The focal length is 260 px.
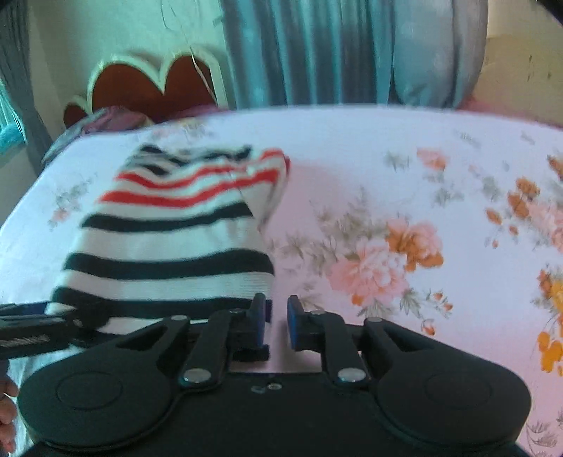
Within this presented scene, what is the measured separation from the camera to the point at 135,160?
0.922 ft

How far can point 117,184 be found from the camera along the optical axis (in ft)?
0.755

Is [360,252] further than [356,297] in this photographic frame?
Yes

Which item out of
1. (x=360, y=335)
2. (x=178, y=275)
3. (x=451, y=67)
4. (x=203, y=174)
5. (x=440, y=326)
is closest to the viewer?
(x=360, y=335)

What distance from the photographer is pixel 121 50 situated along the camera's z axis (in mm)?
1074

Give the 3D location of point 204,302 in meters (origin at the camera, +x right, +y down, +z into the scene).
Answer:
(-0.042, 0.038, 0.150)

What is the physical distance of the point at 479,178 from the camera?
232 millimetres

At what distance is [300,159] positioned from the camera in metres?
0.294

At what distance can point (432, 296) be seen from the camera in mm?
146

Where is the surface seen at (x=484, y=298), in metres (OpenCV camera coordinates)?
(0.146, 0.042, 0.134)

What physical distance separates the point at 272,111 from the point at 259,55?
97.9 centimetres

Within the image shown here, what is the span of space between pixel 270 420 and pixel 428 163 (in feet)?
1.036

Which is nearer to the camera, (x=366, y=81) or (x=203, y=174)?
(x=203, y=174)

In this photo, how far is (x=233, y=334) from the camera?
88 millimetres

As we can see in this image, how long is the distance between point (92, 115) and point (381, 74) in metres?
1.582

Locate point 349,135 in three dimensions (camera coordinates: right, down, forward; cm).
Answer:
(10.5, -14.6, 33.7)

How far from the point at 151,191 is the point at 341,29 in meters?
1.306

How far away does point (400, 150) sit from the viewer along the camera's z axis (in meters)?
0.293

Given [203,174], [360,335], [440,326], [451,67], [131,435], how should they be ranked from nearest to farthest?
[131,435], [360,335], [440,326], [203,174], [451,67]

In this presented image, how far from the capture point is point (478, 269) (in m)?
0.151

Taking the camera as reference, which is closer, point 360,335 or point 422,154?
point 360,335

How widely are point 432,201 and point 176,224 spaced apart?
235 millimetres

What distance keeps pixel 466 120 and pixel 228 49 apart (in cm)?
121.6
